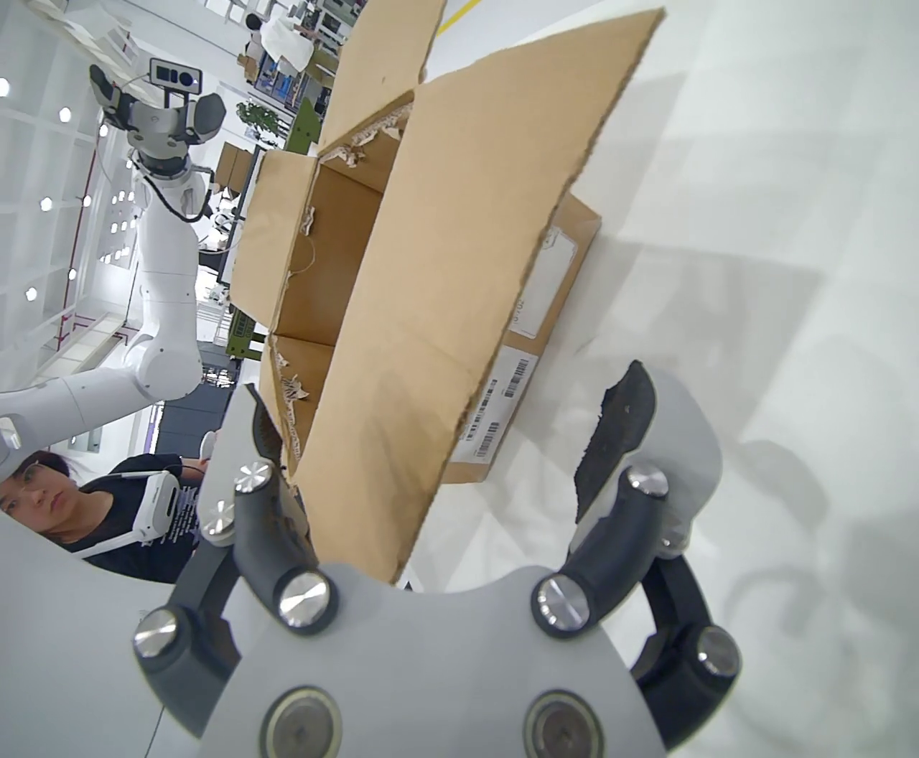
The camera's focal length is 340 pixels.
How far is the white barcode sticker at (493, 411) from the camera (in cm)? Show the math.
True size ≈ 10.4 cm
Endpoints: (469, 464), (521, 350)
Apparent size = sqrt((521 - 469)^2 + (464 - 350)^2) = 125 px
Distance = focal length * true size / apparent size = 340 * 10.4 / 125 = 28.3 cm
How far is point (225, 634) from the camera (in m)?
0.06
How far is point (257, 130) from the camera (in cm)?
536.5
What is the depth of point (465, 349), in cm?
9.7
